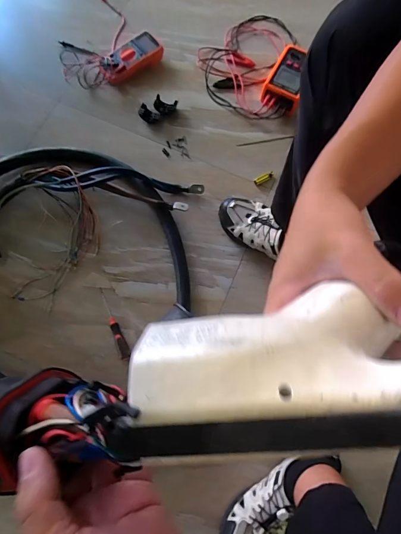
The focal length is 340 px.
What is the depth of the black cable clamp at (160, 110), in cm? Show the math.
Opposite edges: (143, 120), (176, 100)
Actual span across the view ≈ 10.4 cm
Apparent span = √((176 − 143)² + (120 − 100)²) = 39 px
Distance from the camera = focal length × actual span / apparent span = 340 × 10.4 / 39 = 90.7 cm
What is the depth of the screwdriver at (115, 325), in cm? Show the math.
Opposite edges: (100, 289), (128, 360)
Actual span across the view ≈ 16.4 cm
Apparent span = √((128 − 100)² + (360 − 289)²) = 76 px
Distance from the camera = focal length × actual span / apparent span = 340 × 16.4 / 76 = 73.4 cm
